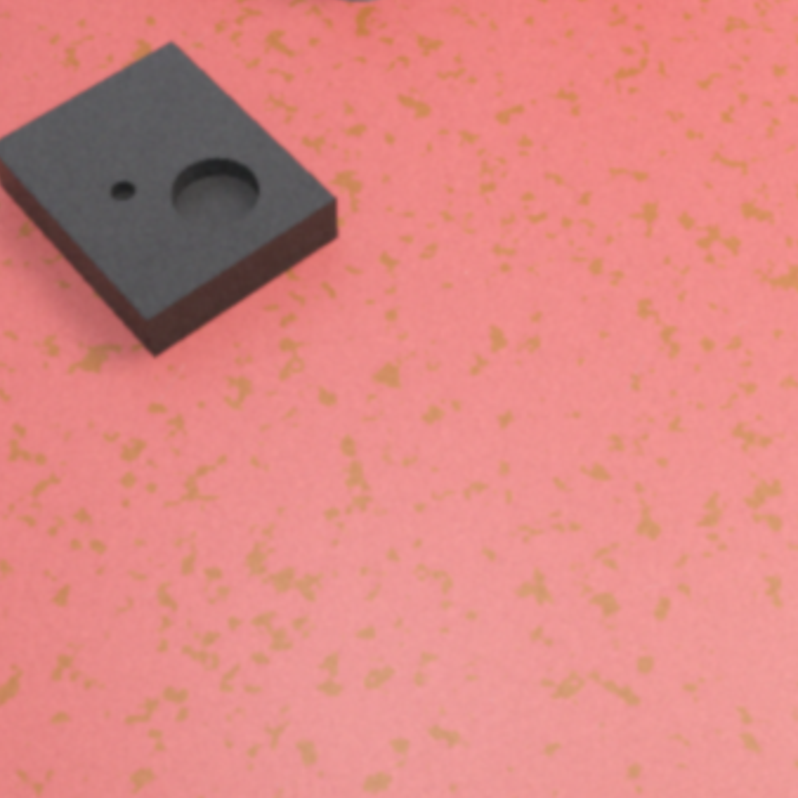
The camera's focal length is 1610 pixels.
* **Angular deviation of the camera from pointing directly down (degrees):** 31
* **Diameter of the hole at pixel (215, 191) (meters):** 0.031
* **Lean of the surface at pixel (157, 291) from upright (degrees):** 90
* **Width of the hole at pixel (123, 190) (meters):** 0.009
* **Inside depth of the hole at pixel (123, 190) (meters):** 0.006
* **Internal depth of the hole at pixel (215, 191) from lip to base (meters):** 0.010
